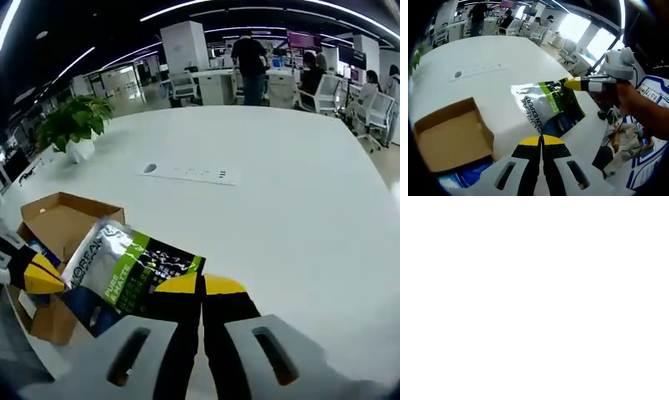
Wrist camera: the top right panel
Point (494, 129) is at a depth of 7.8 inches.
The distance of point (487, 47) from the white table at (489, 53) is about 4.3 inches.
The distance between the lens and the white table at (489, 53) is 15.4 inches.
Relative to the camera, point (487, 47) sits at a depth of 16.8 inches.
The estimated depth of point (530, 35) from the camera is 86.4 inches.
